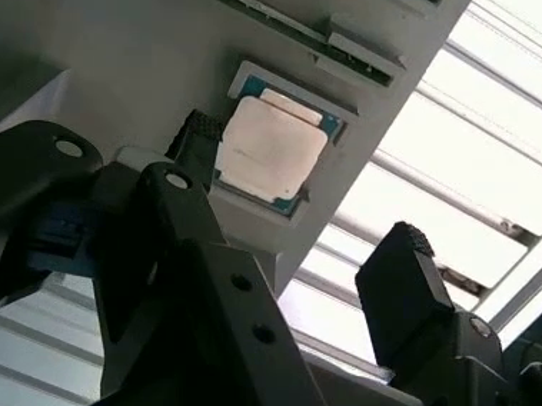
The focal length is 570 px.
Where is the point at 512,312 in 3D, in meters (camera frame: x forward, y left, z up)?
(0.323, -0.139, -0.063)

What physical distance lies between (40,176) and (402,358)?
0.09m

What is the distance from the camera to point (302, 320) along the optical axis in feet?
1.07

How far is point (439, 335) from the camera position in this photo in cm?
12.3

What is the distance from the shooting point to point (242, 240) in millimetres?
292

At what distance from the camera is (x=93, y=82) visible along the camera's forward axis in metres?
0.26

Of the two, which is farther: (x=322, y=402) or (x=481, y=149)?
(x=481, y=149)

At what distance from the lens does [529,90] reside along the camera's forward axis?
264mm

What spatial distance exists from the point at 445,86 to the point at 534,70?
40 mm

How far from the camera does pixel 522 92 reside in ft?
0.87

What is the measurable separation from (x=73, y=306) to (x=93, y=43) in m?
0.16

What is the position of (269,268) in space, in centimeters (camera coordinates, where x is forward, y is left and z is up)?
(28.5, 0.1, -3.3)

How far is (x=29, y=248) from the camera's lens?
0.10 metres

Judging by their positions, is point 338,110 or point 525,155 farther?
point 525,155

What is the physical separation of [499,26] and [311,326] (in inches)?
7.33

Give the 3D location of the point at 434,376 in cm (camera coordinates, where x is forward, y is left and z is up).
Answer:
(10.7, -3.1, -3.3)

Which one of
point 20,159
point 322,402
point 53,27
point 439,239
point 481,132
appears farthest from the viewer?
point 439,239

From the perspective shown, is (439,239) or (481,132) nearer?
(481,132)

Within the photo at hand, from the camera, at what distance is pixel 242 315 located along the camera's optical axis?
0.08m

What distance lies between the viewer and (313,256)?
1.010 ft

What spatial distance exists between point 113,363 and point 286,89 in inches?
6.60

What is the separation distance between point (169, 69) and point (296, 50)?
5.7 centimetres

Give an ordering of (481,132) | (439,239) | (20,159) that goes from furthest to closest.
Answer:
(439,239)
(481,132)
(20,159)
